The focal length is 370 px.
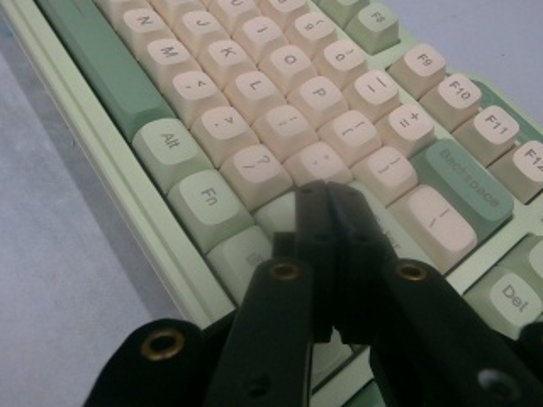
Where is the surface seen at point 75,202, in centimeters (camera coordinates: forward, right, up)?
(13.3, -6.8, 0.0)

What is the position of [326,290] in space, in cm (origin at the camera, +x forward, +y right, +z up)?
(7.7, 1.2, -1.8)

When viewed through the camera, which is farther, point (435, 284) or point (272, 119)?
point (272, 119)

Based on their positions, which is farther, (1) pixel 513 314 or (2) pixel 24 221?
(2) pixel 24 221

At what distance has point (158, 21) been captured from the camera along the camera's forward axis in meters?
0.143

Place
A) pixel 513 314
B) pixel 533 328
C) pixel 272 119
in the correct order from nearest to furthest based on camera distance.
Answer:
pixel 533 328
pixel 513 314
pixel 272 119

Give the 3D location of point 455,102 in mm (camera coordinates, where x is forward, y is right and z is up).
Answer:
(134, 70, 38)

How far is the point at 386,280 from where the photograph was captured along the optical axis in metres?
0.068

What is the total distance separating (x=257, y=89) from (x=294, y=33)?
0.035 meters

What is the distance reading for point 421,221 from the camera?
4.45 inches

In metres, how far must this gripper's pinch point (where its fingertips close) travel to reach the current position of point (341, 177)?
0.018

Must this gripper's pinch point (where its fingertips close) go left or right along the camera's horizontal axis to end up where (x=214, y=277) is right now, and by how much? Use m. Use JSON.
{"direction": "left", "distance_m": 0.032}

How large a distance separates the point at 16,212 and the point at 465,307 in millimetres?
137

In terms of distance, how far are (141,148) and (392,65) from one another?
0.103 m

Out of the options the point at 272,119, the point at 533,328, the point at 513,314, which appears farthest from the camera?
the point at 272,119

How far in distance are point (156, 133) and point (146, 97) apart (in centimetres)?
1.6

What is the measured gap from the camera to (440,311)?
0.195 ft

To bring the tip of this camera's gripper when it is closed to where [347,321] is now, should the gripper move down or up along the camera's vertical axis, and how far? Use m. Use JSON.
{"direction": "down", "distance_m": 0.019}

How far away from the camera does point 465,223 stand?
113 millimetres

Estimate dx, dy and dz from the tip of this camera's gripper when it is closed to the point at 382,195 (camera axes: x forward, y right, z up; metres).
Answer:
(0.008, 0.020, 0.009)

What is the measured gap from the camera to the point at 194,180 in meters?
0.111

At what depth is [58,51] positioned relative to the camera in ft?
0.456

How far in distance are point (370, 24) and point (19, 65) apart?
0.484 feet

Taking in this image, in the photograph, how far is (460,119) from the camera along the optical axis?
0.135 meters

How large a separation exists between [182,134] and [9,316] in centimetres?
7.4

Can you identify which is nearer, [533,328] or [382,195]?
[533,328]

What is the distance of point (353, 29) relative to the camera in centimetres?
15.5
